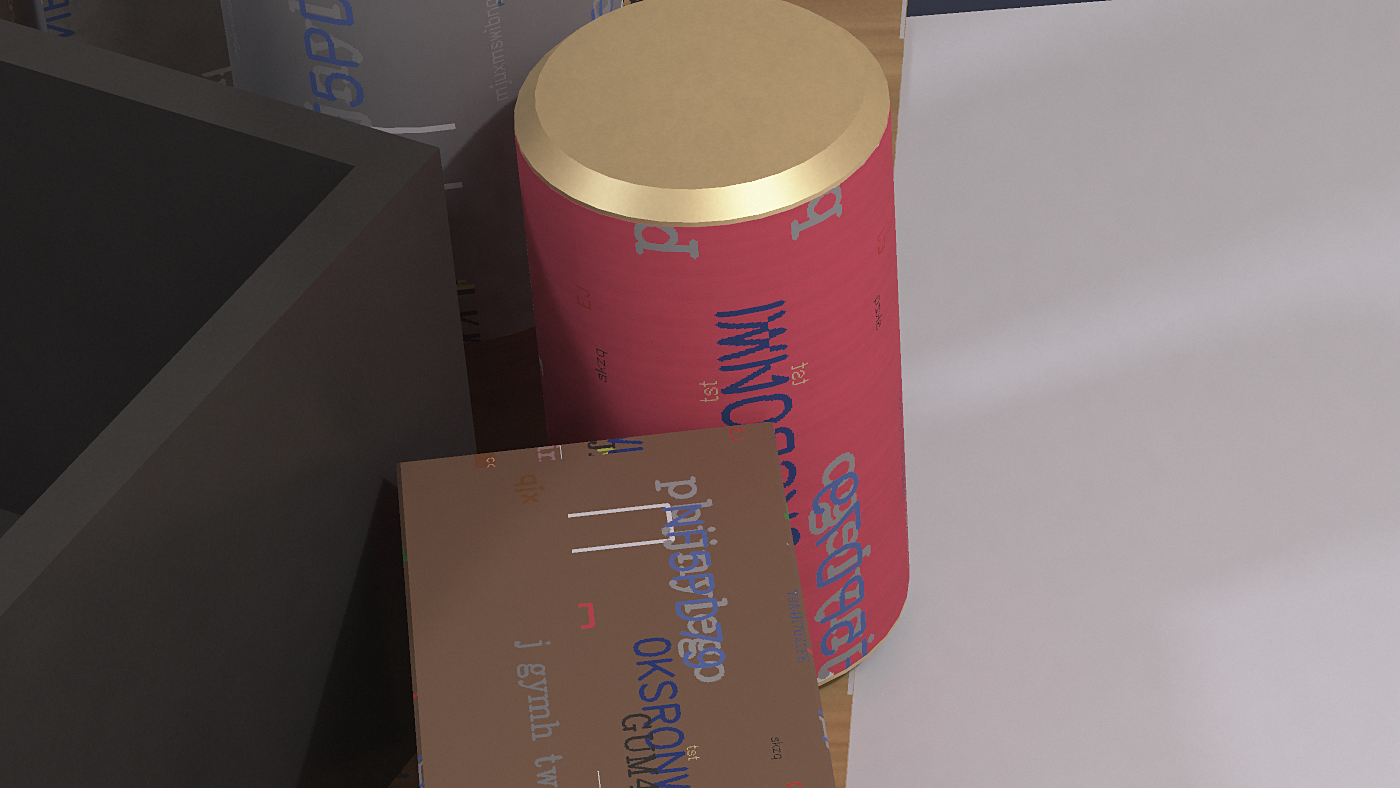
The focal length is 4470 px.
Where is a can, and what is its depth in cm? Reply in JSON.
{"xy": [730, 269], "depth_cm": 76.5}
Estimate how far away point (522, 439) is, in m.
0.878
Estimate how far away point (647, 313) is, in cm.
77.3
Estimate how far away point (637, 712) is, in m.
0.732
